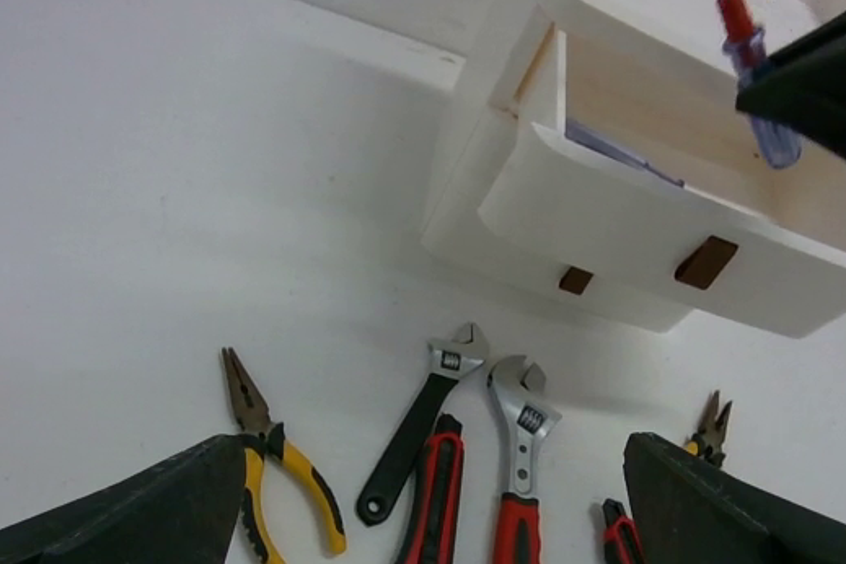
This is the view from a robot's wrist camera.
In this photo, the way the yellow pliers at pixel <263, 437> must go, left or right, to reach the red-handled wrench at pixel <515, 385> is right.
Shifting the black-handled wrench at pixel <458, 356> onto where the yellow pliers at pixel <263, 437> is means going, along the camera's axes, 13 cm left, 6 cm down and 9 cm back.
